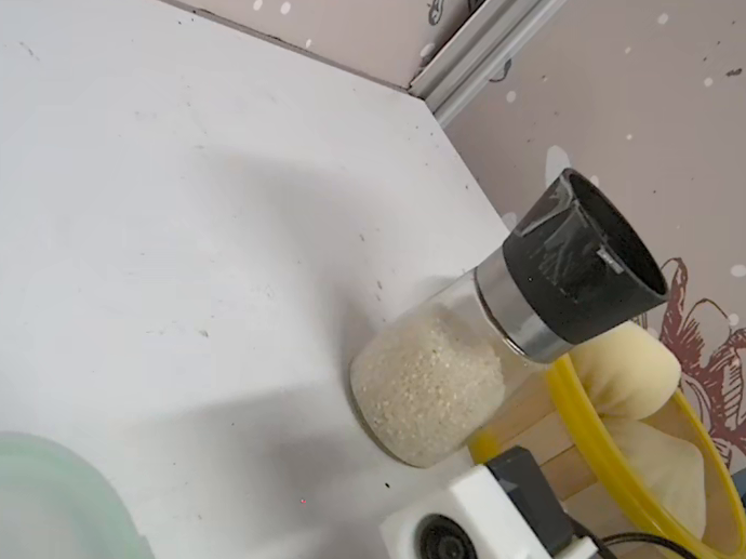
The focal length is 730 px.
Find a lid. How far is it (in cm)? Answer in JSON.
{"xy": [577, 261], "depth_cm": 27.1}
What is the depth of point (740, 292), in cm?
60.2
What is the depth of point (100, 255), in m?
0.281
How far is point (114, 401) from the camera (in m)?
0.246
